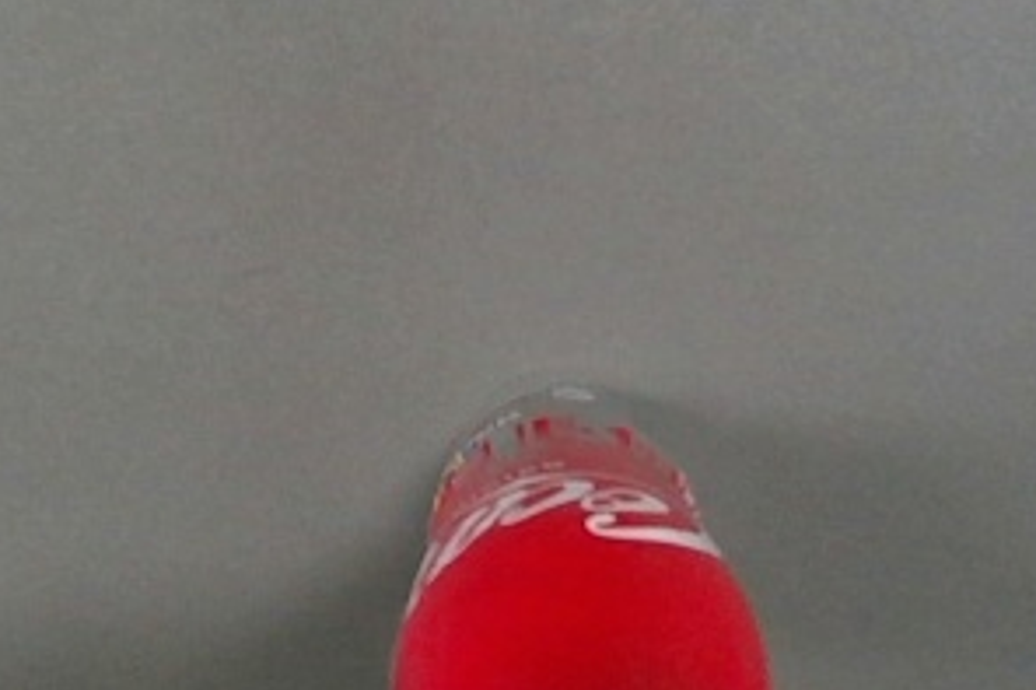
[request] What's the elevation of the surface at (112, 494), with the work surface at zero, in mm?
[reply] 0mm
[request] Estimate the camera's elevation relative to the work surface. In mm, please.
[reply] 283mm
